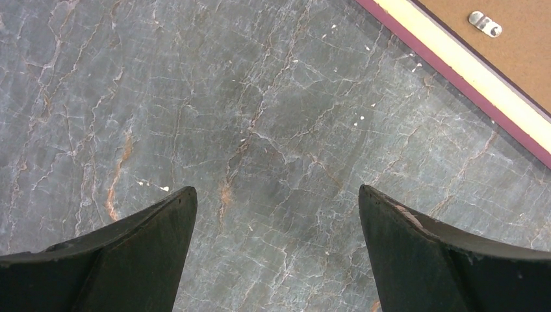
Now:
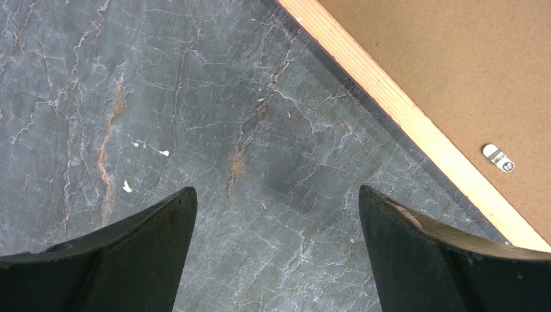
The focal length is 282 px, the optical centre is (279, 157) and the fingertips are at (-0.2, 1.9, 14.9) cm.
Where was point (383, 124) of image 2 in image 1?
[339, 152]
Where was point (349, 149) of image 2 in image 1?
[315, 174]
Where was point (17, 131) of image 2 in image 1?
[37, 179]
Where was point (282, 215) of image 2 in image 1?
[266, 235]
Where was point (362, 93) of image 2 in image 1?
[321, 130]
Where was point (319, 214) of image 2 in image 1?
[297, 231]
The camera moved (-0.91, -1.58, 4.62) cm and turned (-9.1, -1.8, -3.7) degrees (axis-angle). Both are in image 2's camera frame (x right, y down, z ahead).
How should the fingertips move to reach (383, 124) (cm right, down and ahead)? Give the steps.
Same point in image 1: (339, 152)
Lens distortion: small
Corrected for the turn = (339, 152) rotated by (9.1, 1.8, 3.7) degrees = (351, 111)
Disparity in x = 351 - 383 = -32 px
Pixels from centre = 351 - 279 = 72 px
Depth = (focal length · move right - pixels from centre · move ahead) / disparity = (282 · (-0.91) - 72 · 4.62) / (-32) = (-256.62 - 332.64) / (-32) = -589.26 / (-32) = 18.4 cm
Right of the camera = (x - centre x) · depth / focal length = (383 - 279) · 18.4 / 282 = 6.8 cm
Down from the camera = (y - centre y) · depth / focal length = (124 - 157) · 18.4 / 282 = -2.2 cm
Offset = (right, down, depth) - fingertips = (6.8, -2.2, 18.4) - (-0.2, 1.9, 14.9) = (7.0, -4.1, 3.5) cm
Is that point where the fingertips would close? no
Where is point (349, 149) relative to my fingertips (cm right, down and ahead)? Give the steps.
Same point in image 1: (315, 174)
Lens distortion: small
Corrected for the turn = (315, 174) rotated by (9.1, 1.8, 3.7) degrees = (324, 132)
Disparity in x = 324 - 349 = -25 px
Pixels from centre = 324 - 279 = 45 px
Depth = (focal length · move right - pixels from centre · move ahead) / disparity = (282 · (-0.91) - 45 · 4.62) / (-25) = (-256.62 - 207.9) / (-25) = -464.52 / (-25) = 18.6 cm
Right of the camera = (x - centre x) · depth / focal length = (349 - 279) · 18.6 / 282 = 4.6 cm
Down from the camera = (y - centre y) · depth / focal length = (149 - 157) · 18.6 / 282 = -0.5 cm
Offset = (right, down, depth) - fingertips = (4.6, -0.5, 18.6) - (-0.2, 1.9, 14.9) = (4.8, -2.4, 3.7) cm
Is that point where the fingertips would close? no
